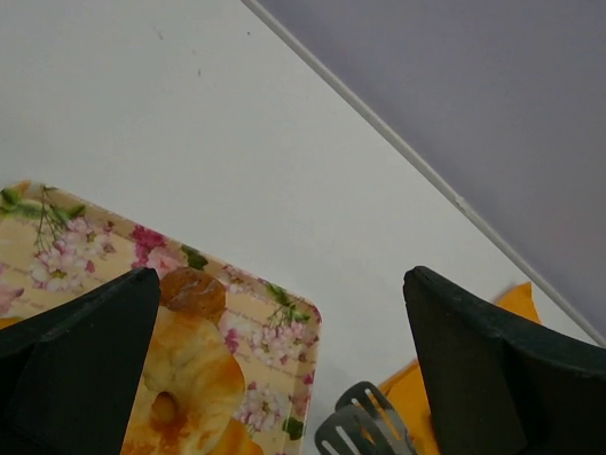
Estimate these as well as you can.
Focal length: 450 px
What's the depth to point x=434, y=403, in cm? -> approx. 12.2 centimeters
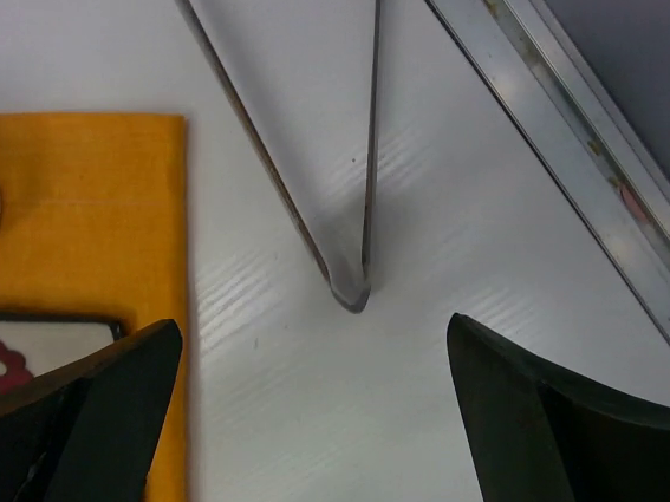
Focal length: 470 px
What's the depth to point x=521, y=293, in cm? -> approx. 24.7 centimeters
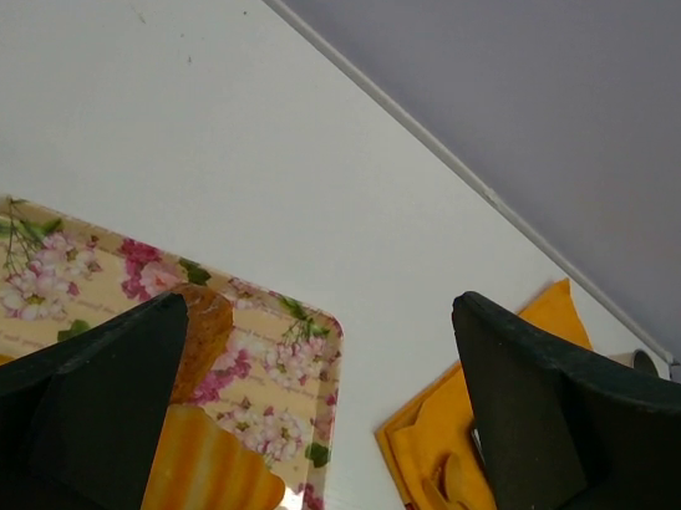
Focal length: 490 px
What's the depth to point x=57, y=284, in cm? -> approx. 31.6 centimeters
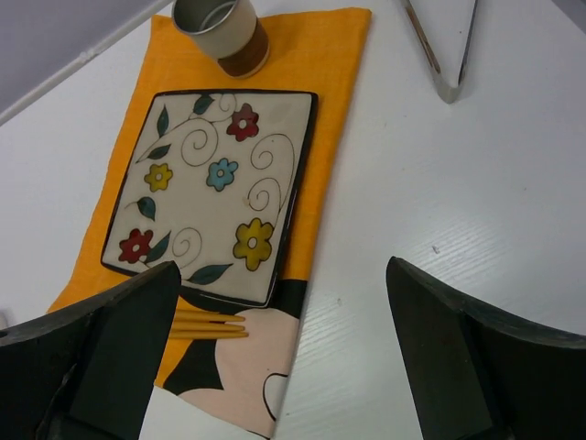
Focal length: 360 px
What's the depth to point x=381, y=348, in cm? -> approx. 29.1 centimeters
